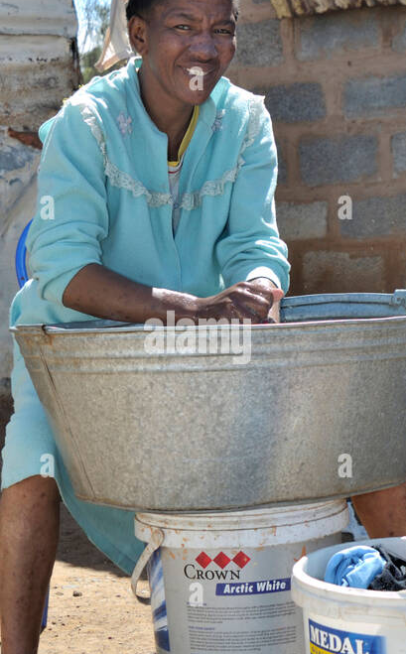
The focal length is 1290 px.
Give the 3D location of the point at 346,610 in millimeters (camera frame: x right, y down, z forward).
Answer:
(235, 463, 2078)

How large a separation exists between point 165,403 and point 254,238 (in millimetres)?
818

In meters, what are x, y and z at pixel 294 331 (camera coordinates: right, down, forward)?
(0.16, 0.01, 2.24)

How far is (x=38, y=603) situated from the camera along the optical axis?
280 centimetres

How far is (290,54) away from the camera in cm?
589

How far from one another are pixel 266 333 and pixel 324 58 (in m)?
3.78

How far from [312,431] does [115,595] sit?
181cm

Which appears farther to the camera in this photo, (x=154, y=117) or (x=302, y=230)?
(x=302, y=230)

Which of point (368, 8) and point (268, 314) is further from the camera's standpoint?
point (368, 8)

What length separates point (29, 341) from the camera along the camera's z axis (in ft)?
8.08

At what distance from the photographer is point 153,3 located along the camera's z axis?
286cm

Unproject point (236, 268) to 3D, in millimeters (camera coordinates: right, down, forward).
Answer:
(78, -135, 2988)

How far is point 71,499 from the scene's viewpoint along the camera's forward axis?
9.53ft

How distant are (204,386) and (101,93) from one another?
94 centimetres

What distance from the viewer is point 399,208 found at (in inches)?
222

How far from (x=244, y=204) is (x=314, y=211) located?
2.90 meters

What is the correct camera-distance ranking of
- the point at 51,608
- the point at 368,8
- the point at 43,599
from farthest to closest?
1. the point at 368,8
2. the point at 51,608
3. the point at 43,599

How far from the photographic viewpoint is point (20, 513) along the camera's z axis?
9.12 ft

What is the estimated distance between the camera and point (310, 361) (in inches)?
89.7

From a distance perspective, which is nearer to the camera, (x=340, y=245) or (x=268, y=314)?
(x=268, y=314)

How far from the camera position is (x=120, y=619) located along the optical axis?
148 inches

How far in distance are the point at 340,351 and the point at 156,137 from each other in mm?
883

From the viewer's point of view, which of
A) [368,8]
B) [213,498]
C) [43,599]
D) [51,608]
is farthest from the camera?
[368,8]
